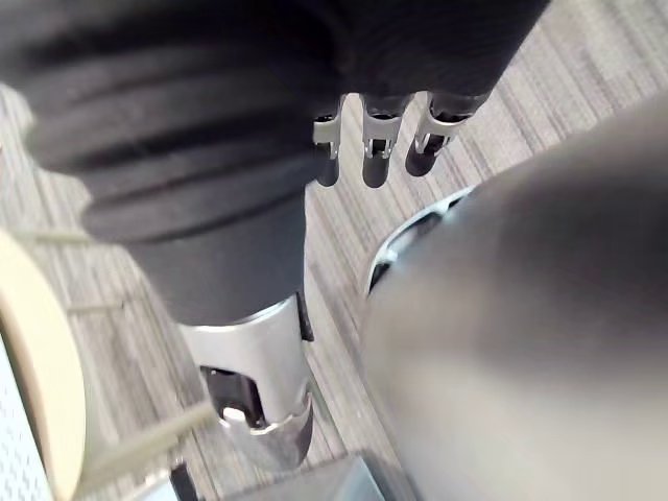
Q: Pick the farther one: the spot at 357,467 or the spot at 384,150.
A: spot at 357,467
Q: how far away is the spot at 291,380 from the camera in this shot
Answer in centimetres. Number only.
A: 9.2
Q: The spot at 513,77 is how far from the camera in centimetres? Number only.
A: 51.1
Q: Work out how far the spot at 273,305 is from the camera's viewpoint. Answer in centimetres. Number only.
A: 6.7
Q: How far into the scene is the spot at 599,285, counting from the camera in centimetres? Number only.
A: 10.5
